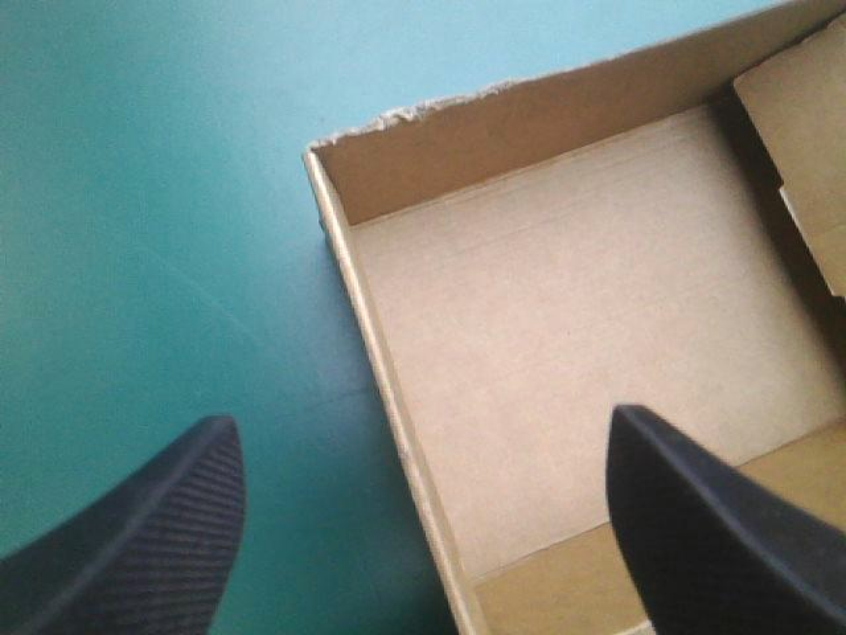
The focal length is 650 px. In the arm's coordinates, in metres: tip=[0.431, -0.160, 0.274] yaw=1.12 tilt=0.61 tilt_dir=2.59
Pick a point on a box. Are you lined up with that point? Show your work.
Box: pixel (565, 245)
Spot straight below the gripper: (394, 450)
Offset right in the image ≈ 0.088 m
Offset up in the image ≈ 0.098 m
Image right, in the arm's axes = (cos(yaw), sin(yaw)) = (cos(1.12), sin(1.12)) = (0.436, 0.900)
Image up, in the arm's axes = (-sin(yaw), cos(yaw)) = (-0.900, 0.436)
Move = offset right × image right + offset up × image up = 0.088 × (0.436, 0.900) + 0.098 × (-0.900, 0.436) = (-0.050, 0.122) m
New position = tip + move = (0.431, -0.160) + (-0.050, 0.122) = (0.381, -0.038) m
Length of the move = √((-0.050)² + 0.122²) = 0.132 m
Lined up (within 0.02 m)? 0.132 ≥ 0.02, so no
